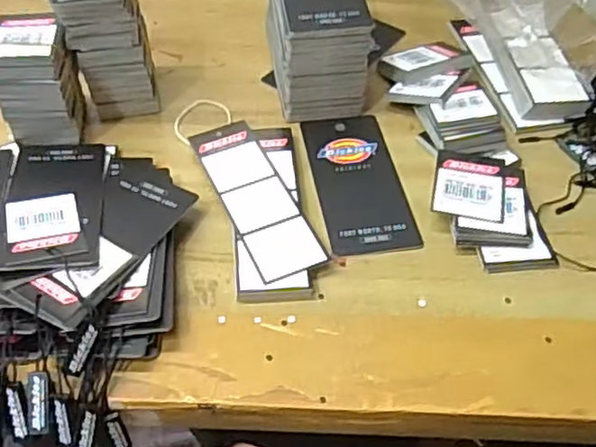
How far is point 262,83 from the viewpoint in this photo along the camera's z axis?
17.51 inches

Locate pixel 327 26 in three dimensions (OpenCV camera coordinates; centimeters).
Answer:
(1.7, -11.6, 38.8)

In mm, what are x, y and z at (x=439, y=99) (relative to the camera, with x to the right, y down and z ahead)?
(86, -76, 408)

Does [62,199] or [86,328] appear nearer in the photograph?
[86,328]

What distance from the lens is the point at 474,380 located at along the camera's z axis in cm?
30.8

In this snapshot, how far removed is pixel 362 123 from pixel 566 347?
180 millimetres

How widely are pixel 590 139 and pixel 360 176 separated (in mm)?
141

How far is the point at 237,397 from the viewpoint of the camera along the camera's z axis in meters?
0.30

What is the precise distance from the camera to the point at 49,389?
0.29 meters

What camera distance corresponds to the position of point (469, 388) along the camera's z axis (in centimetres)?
30.6

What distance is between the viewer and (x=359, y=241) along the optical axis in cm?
35.8

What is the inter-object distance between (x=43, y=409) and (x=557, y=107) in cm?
34.1

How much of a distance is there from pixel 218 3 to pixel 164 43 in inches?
2.42

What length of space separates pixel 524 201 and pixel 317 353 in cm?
14.3

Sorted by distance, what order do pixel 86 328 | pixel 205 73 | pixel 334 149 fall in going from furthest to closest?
pixel 205 73, pixel 334 149, pixel 86 328

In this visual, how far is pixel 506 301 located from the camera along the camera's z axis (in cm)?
33.6

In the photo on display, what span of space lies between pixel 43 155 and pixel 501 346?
269 millimetres

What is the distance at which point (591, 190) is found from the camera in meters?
0.39

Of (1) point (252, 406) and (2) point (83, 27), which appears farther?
(2) point (83, 27)

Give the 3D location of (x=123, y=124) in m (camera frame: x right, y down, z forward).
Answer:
(-0.111, -0.063, 0.412)

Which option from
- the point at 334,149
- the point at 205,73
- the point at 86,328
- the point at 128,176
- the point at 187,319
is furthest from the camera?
the point at 205,73

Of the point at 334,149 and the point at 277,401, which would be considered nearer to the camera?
the point at 277,401

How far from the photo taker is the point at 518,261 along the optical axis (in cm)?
34.8
